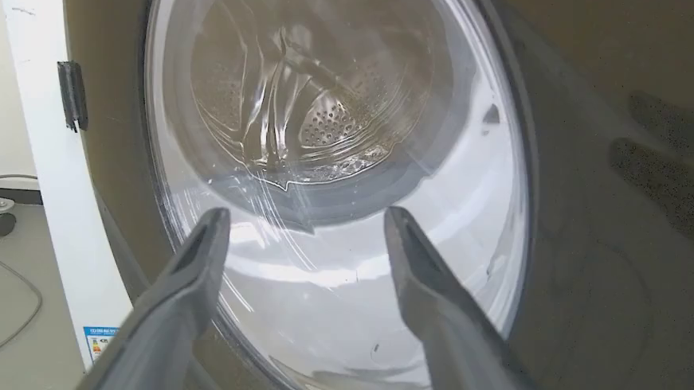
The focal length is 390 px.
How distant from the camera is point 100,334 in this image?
506 millimetres

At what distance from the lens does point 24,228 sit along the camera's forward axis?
0.857 metres

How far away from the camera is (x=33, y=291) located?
2.299 ft

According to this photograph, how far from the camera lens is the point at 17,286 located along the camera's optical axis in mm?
705

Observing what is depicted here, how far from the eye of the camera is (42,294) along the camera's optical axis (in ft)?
2.298

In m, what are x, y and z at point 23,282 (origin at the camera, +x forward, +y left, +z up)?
(0.717, 0.658, -0.179)

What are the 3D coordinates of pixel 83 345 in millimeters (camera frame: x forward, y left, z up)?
(514, 377, -217)

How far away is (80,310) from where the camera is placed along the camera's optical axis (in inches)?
18.92

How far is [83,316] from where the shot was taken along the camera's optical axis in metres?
0.486

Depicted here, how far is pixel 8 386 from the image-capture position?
53.7 centimetres

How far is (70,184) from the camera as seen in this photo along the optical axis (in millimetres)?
394
